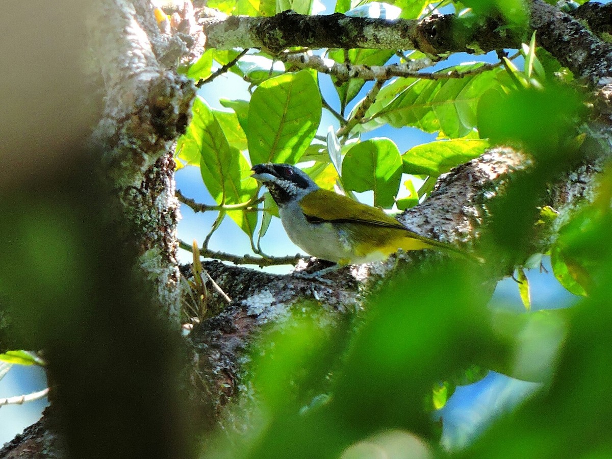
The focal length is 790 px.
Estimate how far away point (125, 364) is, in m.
0.36
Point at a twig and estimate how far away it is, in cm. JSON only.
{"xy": [380, 69], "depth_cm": 68.4}
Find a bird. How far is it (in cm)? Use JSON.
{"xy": [337, 221], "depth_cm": 67.7}
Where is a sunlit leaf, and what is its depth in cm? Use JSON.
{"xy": [431, 103], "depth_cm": 69.4}
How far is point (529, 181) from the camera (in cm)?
27.1
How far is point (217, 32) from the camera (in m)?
0.63
